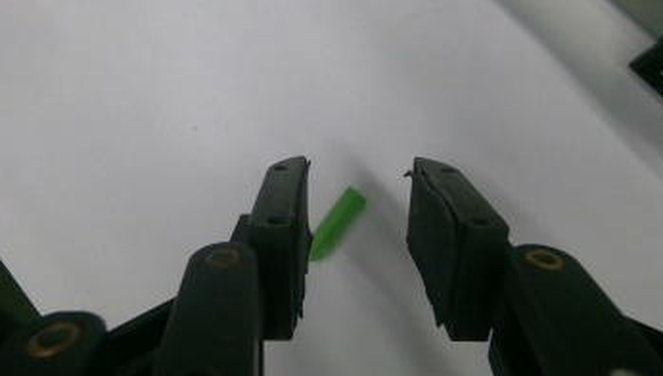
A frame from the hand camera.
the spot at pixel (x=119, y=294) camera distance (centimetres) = 13.8
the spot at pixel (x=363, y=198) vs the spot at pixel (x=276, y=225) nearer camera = spot at pixel (x=276, y=225)
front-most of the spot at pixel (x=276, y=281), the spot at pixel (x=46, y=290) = spot at pixel (x=276, y=281)
